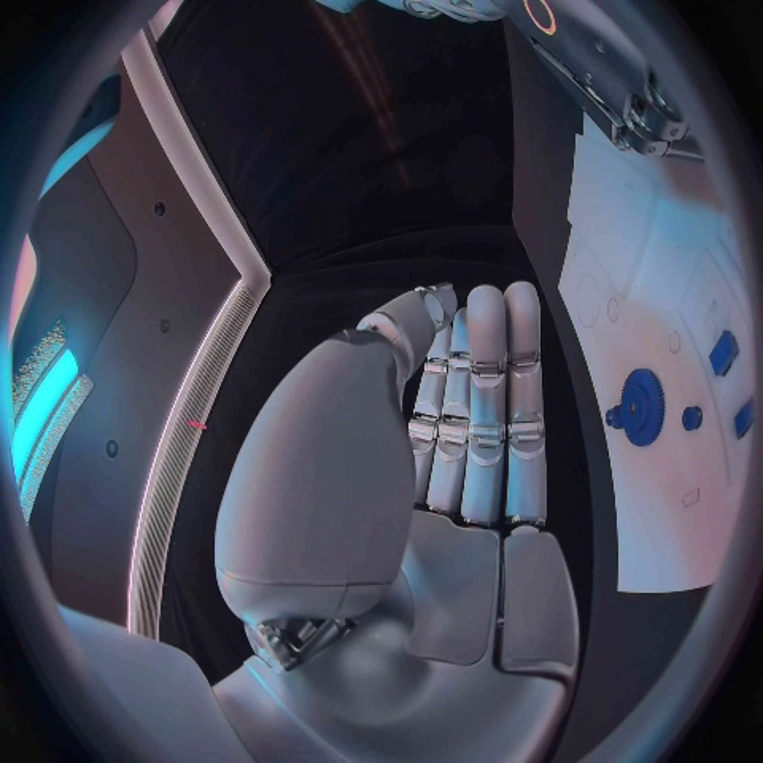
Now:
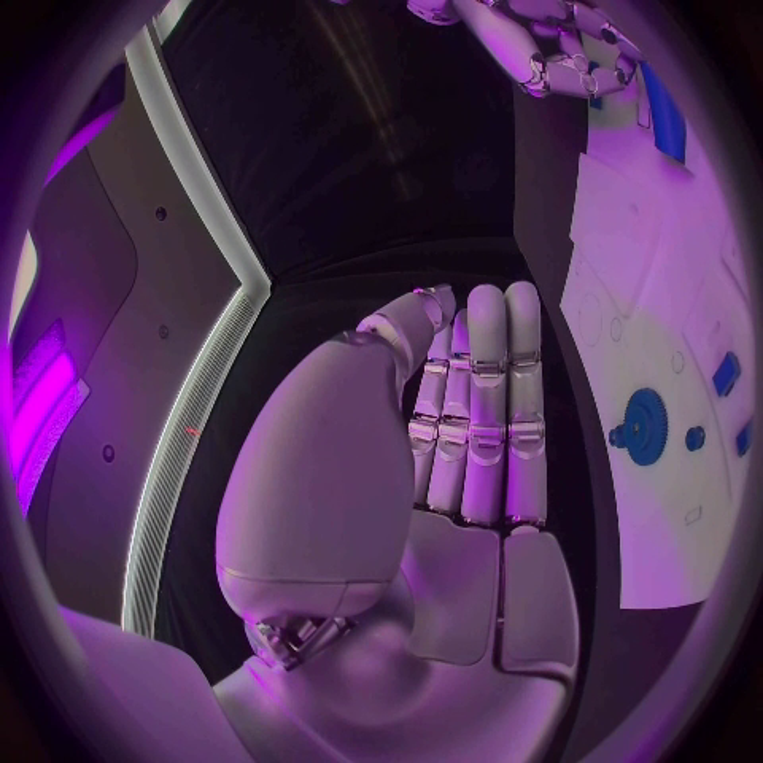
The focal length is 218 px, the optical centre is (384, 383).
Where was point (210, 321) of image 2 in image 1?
[211, 315]
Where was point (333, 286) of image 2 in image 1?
[333, 276]
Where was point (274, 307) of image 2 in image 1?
[274, 298]
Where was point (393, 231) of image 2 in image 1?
[392, 220]
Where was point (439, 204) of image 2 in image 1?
[438, 192]
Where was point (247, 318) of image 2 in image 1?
[247, 311]
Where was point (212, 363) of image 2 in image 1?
[213, 356]
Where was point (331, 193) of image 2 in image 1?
[330, 183]
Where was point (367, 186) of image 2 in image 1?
[367, 176]
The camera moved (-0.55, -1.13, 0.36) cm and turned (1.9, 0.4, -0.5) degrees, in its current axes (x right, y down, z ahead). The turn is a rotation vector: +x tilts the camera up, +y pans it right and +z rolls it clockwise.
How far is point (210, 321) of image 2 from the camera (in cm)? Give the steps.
Match in image 1: (211, 315)
Lens distortion: too large to triangulate
Depth by eye ≈ 166.5 cm
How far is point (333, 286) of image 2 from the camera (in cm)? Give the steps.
Match in image 1: (333, 276)
Lens distortion: too large to triangulate
Depth by eye ≈ 148.6 cm
